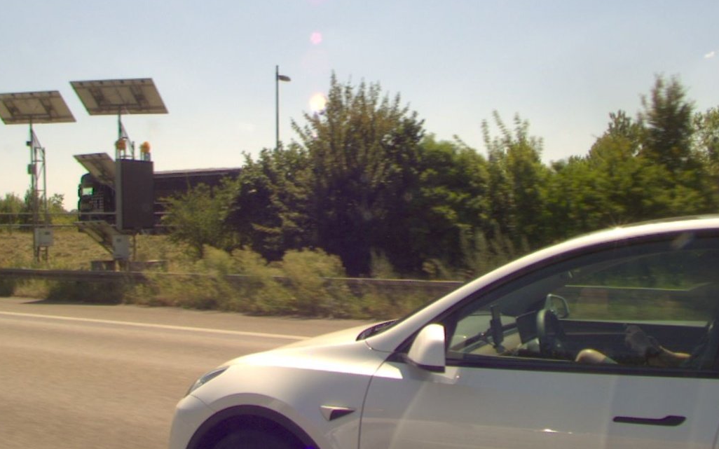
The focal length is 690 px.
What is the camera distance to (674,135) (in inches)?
731

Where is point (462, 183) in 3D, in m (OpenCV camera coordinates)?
(2.82, -1.09, 19.47)

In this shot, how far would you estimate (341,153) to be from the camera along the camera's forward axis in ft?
61.2

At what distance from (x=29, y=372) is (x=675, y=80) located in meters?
16.5

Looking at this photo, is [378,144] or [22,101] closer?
[378,144]

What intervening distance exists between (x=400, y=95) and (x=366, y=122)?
194 centimetres

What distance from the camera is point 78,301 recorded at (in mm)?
17762

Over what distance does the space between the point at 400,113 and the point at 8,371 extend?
15.3 meters

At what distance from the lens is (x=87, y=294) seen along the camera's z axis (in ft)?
58.9

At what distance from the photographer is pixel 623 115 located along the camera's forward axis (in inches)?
1805

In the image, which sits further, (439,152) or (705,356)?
(439,152)

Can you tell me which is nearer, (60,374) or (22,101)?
(60,374)

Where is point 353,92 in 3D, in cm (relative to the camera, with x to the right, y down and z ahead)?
(-23, -397, 2165)

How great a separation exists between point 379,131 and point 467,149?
2.89 metres

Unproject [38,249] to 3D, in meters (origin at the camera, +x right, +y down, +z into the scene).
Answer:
(-11.17, 0.84, 23.13)

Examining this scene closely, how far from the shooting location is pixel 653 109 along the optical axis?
60.0 feet

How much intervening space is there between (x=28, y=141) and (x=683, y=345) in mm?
23819

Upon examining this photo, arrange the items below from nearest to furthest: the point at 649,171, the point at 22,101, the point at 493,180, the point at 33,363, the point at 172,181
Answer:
the point at 33,363 < the point at 649,171 < the point at 493,180 < the point at 22,101 < the point at 172,181

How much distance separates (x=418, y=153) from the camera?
2024 centimetres

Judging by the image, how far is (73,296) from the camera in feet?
59.2

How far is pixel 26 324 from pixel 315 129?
34.0ft

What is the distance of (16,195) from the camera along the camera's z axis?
71.8 meters

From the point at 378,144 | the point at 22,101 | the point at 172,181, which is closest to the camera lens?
the point at 378,144
